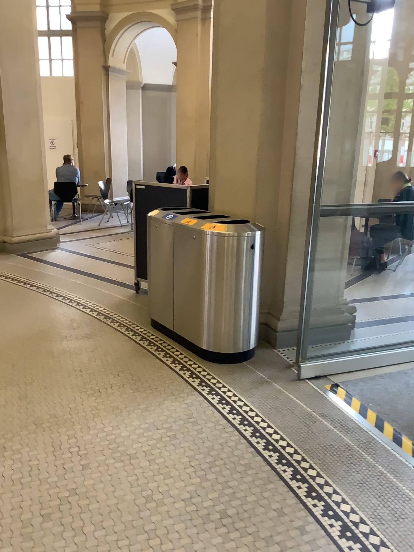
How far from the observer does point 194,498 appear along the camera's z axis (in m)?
2.06

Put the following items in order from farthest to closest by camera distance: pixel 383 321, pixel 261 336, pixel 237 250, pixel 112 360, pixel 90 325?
1. pixel 383 321
2. pixel 90 325
3. pixel 261 336
4. pixel 112 360
5. pixel 237 250

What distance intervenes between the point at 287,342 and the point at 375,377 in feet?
2.29

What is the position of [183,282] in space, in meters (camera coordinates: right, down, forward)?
(-0.18, 0.06, 3.44)

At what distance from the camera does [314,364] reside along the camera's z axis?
3354 mm

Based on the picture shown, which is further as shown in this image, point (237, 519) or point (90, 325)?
point (90, 325)

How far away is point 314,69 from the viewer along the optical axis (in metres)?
2.88

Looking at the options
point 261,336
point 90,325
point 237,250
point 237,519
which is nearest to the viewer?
point 237,519

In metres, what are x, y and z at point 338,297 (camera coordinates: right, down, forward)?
(1.14, 0.20, 3.99)

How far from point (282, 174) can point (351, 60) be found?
939mm

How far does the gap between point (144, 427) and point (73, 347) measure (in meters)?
1.25

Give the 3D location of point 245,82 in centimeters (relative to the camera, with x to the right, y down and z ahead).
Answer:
(29, -146, 348)

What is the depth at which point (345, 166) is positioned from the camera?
3.56m

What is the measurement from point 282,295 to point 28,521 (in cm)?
234

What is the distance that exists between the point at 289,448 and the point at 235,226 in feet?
4.87

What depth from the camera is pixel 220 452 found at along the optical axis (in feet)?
7.79

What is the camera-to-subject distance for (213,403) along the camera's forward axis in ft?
9.30

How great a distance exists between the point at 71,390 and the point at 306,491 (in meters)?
1.59

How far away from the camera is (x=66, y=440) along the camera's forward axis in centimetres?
245

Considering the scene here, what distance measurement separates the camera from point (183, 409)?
9.06 ft

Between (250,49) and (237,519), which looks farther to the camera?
(250,49)

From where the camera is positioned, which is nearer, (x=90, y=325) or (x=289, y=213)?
(x=289, y=213)

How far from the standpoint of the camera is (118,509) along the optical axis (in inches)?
78.5
